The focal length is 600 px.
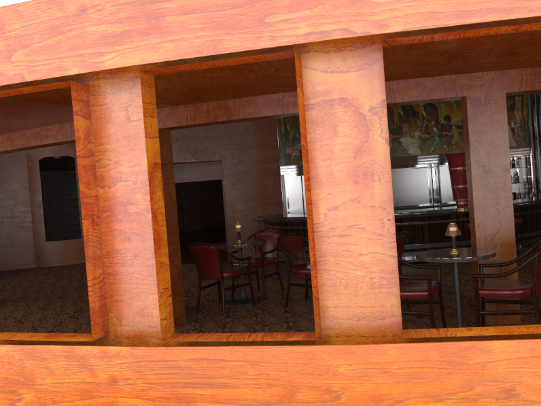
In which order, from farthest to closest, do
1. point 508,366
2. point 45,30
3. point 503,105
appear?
point 503,105 → point 45,30 → point 508,366

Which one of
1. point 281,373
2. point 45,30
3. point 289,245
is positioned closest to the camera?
point 281,373

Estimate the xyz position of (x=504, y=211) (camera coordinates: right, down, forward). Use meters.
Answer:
(2.08, 0.07, 5.30)

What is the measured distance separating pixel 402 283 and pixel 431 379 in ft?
8.07

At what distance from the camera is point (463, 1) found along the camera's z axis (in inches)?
107

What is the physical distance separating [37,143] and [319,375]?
5246 mm

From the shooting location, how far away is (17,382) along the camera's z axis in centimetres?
349

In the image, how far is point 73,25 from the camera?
10.6 ft

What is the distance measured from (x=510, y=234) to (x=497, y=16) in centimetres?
304

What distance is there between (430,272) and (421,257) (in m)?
6.17

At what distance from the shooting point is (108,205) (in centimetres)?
347

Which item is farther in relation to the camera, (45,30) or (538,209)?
(538,209)

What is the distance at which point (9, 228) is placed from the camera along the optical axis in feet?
42.4

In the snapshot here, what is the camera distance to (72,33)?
3.23 meters

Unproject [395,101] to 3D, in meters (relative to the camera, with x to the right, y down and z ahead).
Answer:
(1.13, -0.92, 5.41)

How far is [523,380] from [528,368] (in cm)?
6

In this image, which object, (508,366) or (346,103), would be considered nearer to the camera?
(508,366)

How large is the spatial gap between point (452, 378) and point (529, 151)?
43.8 ft

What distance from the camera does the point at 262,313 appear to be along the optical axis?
658 cm

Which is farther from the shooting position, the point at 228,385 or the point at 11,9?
the point at 11,9

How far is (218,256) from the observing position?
22.0ft

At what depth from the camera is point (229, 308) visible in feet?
23.1

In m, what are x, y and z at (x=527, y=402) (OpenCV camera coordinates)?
(1.19, 0.92, 2.76)
